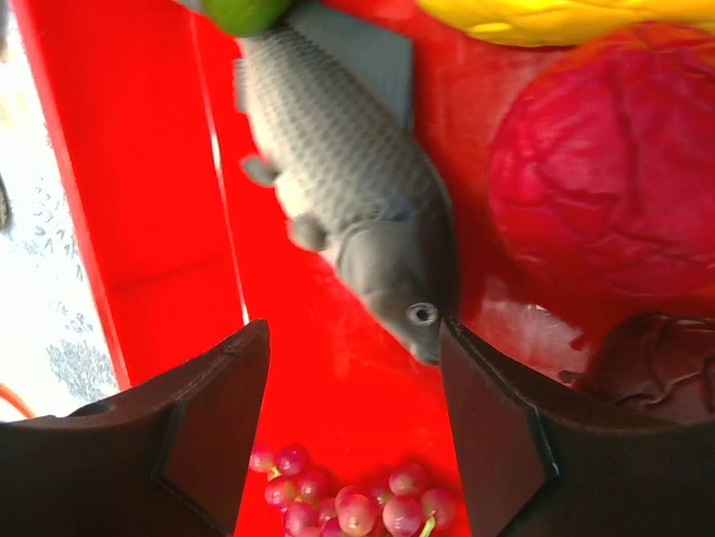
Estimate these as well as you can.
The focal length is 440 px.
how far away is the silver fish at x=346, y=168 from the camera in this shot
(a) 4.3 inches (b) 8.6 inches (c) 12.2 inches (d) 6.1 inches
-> (d) 6.1 inches
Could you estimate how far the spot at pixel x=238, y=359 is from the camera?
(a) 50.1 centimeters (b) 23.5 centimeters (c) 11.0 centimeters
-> (c) 11.0 centimeters
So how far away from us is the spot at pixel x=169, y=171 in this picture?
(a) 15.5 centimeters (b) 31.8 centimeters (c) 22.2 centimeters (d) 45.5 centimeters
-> (c) 22.2 centimeters
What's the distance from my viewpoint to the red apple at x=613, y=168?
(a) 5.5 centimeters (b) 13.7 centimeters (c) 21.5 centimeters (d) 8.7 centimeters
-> (d) 8.7 centimeters
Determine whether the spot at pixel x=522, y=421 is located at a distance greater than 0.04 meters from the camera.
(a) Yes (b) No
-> (a) Yes
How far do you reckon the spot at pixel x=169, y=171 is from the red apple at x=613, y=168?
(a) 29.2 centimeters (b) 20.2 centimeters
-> (b) 20.2 centimeters
